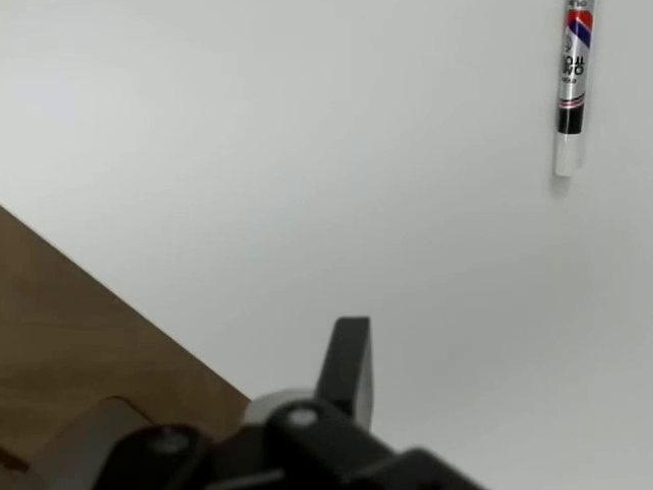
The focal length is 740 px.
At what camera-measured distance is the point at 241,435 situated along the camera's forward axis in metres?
0.122

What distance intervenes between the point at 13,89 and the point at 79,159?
0.181 feet

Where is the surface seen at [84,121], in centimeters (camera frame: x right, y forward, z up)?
(-15.0, 50.0, 7.8)

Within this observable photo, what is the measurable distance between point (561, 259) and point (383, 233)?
0.407ft

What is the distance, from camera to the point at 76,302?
1457 millimetres

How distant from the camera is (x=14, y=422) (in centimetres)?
158.0

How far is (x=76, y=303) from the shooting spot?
1457mm

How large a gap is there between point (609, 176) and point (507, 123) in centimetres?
7.8

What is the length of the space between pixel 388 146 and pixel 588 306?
183 millimetres

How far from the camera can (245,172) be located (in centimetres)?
50.1

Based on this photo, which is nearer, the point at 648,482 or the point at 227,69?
the point at 227,69

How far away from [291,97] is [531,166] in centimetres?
16.1

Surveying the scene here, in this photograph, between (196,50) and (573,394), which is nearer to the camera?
(196,50)

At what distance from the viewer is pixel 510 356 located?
0.531m

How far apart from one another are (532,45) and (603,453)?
32.0 cm

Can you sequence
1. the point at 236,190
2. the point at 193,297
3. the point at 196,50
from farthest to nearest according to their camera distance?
the point at 193,297 → the point at 236,190 → the point at 196,50

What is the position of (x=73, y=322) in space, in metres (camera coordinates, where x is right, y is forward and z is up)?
(-0.465, 1.474, -0.145)

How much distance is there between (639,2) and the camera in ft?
1.411

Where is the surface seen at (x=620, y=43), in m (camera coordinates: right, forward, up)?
(0.180, 0.440, 0.125)

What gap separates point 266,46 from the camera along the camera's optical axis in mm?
467

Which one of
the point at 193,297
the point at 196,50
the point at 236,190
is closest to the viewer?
the point at 196,50

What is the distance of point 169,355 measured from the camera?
4.865 ft
